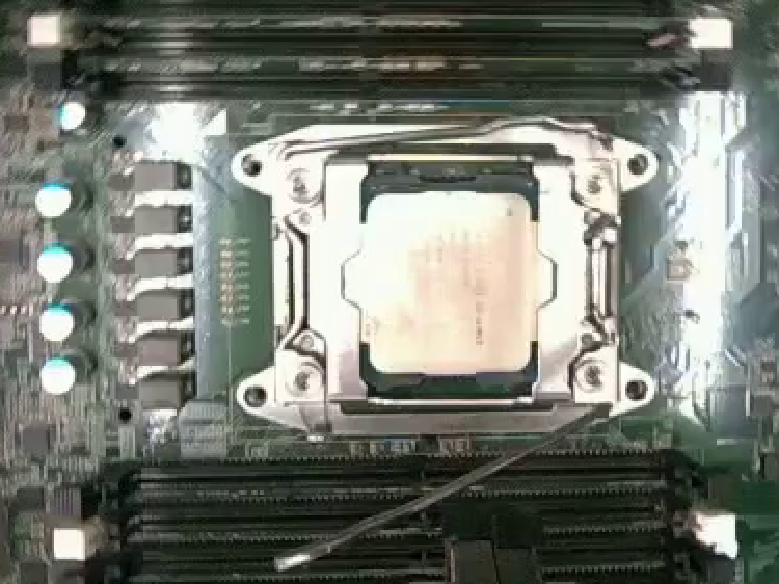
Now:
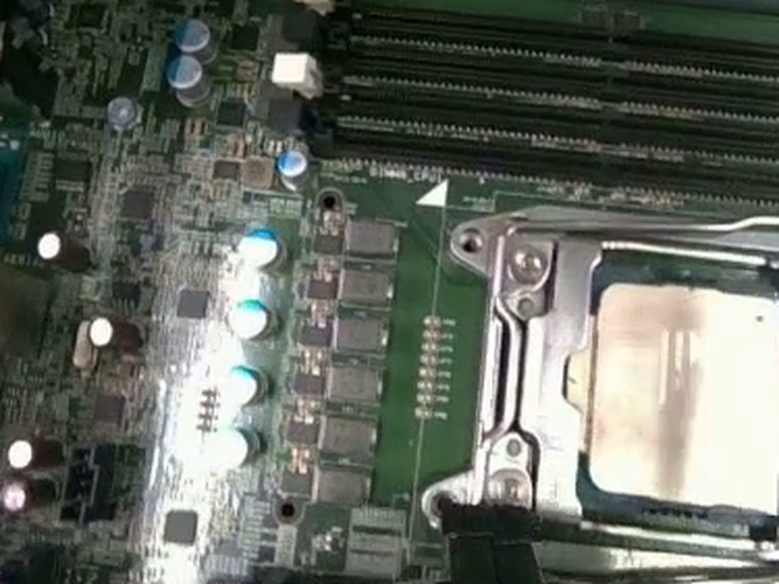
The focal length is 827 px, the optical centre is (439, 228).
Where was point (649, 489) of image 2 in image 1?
[423, 366]
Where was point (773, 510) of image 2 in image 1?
[528, 370]
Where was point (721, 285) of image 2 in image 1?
[478, 183]
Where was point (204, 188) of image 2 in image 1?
out of view
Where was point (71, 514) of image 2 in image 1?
out of view
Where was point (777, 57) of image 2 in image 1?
out of view
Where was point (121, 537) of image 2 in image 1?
out of view
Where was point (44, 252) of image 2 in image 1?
out of view
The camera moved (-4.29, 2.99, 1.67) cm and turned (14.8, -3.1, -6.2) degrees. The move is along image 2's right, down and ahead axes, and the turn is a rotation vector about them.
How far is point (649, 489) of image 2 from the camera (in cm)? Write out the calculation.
Match in image 1: (423, 366)
Lens distortion: small
With the camera's turn undone = (423, 366) rotated by (-14.8, 3.1, 6.2) degrees = (440, 600)
Disparity in x = 440 − 649 = -209 px
Pixels from centre = 440 − 439 = 1 px
Depth = (focal length × move right − pixels from centre × move ahead) / disparity = (827 × (-4.29) − 1 × 1.67) / (-209) = (-3547.83 − 1.67) / (-209) = -3549.5 / (-209) = 17.0 cm
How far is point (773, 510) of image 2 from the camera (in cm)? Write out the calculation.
Match in image 1: (528, 370)
Lens distortion: small
With the camera's turn undone = (528, 370) rotated by (-14.8, 3.1, 6.2) degrees = (554, 620)
Disparity in x = 554 − 773 = -219 px
Pixels from centre = 554 − 439 = 115 px
Depth = (focal length × move right − pixels from centre × move ahead) / disparity = (827 × (-4.29) − 115 × 1.67) / (-219) = (-3547.83 − 192.05) / (-219) = -3739.88 / (-219) = 17.1 cm
